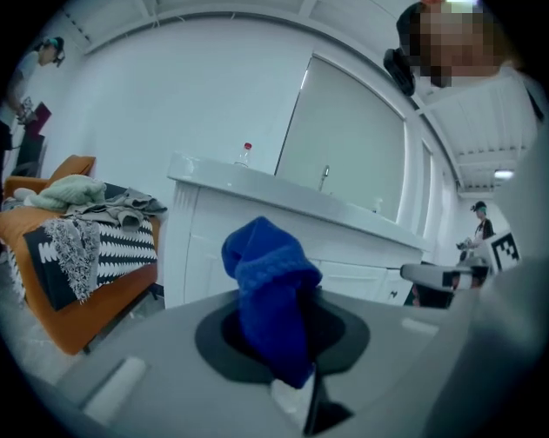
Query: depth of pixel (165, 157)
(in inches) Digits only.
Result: 23.0
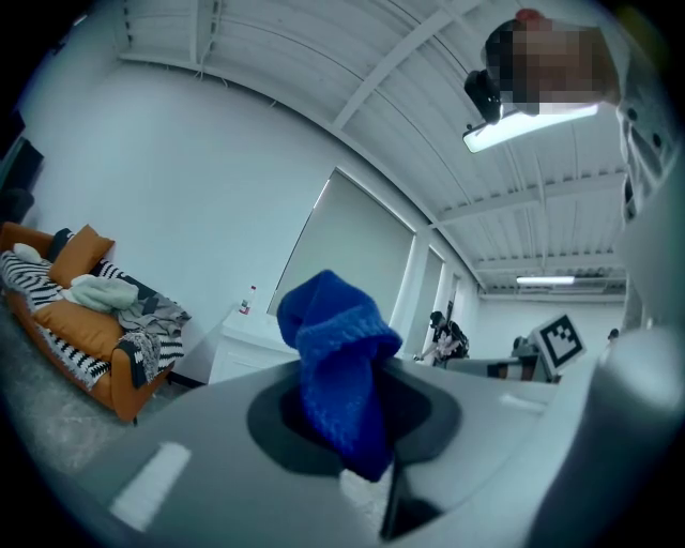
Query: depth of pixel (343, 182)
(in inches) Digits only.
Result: 69.8
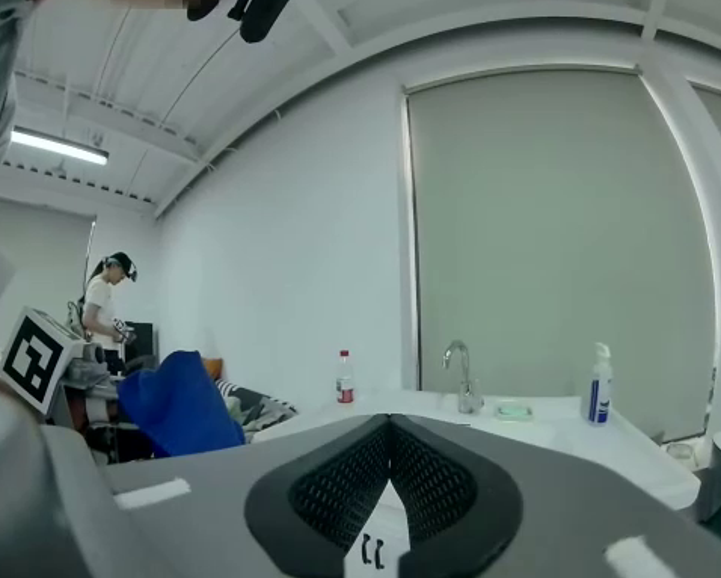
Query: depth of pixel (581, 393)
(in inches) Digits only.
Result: 24.7
